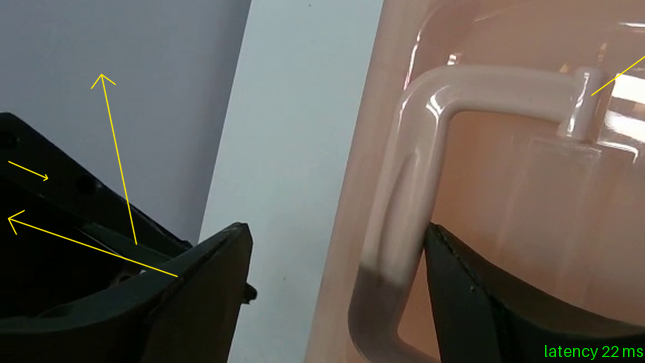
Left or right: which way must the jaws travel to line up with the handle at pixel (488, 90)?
right

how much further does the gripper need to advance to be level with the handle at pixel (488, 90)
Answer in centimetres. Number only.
2.7

